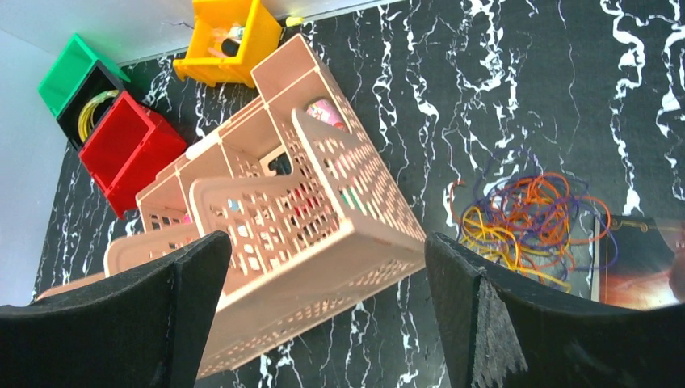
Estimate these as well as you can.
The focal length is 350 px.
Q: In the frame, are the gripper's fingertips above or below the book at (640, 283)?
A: above
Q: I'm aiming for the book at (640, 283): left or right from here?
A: right
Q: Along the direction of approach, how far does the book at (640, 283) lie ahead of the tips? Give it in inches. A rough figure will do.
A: 2
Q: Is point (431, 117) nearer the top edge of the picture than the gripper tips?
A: yes
